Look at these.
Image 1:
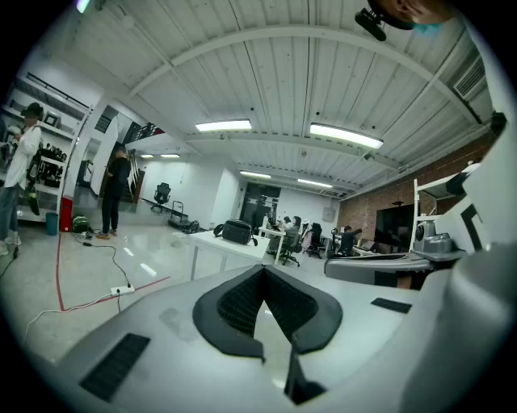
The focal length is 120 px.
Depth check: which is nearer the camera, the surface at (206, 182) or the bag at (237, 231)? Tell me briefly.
The bag at (237, 231).

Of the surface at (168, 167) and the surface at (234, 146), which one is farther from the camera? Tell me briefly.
the surface at (168, 167)

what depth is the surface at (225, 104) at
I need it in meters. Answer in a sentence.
It's about 1.85 meters away.

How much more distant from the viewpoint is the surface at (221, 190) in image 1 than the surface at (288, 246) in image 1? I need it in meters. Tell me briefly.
Roughly 1.51 meters.

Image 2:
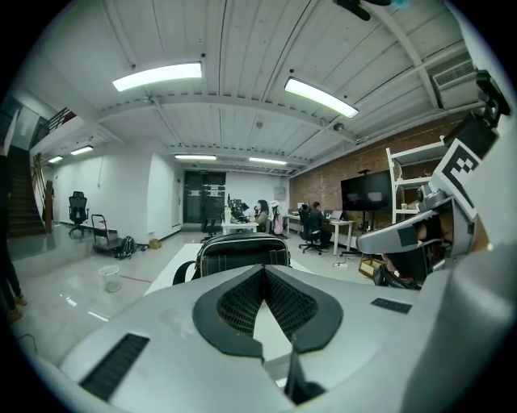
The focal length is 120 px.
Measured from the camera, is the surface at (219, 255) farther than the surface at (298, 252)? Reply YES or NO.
NO

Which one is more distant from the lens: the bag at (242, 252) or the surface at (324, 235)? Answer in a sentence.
The surface at (324, 235) sits farther back.

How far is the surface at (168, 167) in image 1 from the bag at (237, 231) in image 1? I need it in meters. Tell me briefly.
Straight line: 5.88 meters.

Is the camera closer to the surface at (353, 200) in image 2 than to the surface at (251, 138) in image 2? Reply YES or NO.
YES

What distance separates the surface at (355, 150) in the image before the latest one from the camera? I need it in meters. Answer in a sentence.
It's 2.10 meters away.

